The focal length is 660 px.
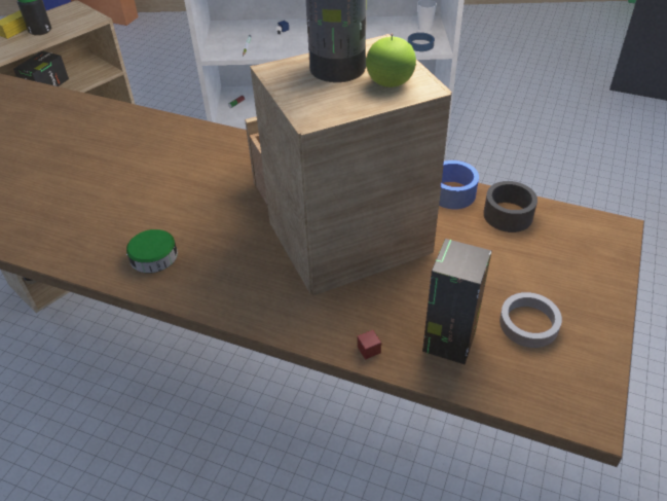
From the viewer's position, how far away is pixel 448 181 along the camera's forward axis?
134.8 centimetres

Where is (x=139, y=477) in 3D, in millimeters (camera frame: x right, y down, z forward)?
(-508, 595, 1757)

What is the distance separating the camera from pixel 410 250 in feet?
3.845

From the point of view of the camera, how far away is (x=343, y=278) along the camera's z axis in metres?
1.144

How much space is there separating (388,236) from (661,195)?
1.814 meters

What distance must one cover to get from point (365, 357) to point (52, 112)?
3.309 feet

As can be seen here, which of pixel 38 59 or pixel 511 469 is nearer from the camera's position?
pixel 511 469

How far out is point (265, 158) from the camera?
1.137 m

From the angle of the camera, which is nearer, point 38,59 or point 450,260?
point 450,260

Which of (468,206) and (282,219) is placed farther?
(468,206)

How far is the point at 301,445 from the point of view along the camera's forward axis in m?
1.804

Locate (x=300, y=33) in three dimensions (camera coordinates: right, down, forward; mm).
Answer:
(-115, -761, 2303)

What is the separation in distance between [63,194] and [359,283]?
2.111 feet

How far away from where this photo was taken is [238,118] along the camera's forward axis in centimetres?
241.6

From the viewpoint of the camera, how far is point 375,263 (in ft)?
3.789

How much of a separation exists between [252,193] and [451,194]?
1.311ft

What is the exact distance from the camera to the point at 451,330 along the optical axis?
3.234ft
